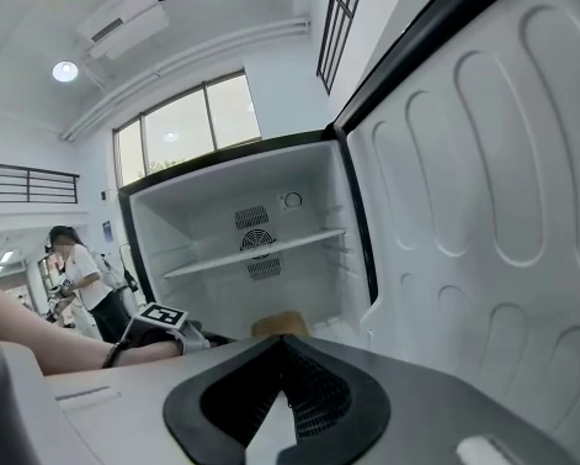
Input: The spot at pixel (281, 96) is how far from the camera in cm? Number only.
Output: 294
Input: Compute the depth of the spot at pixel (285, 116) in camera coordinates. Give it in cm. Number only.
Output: 296
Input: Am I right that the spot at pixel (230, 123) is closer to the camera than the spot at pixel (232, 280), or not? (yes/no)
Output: no
